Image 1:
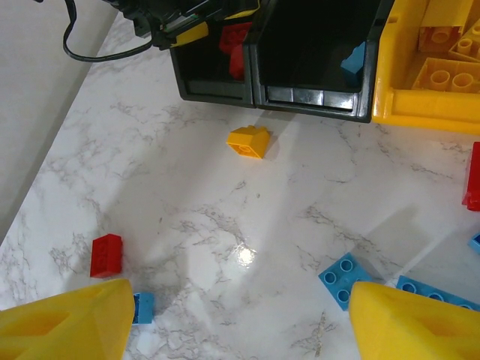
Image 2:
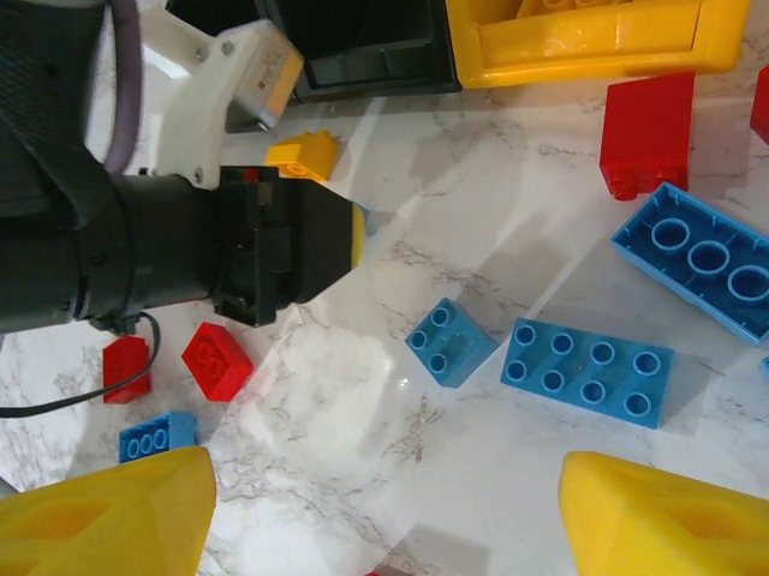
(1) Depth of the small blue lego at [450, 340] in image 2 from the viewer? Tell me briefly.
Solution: Maybe 22.9 cm.
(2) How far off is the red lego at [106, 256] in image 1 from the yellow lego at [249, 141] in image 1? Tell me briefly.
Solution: 22.7 cm or so.
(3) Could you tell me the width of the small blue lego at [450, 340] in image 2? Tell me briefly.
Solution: 3.5 cm or so.
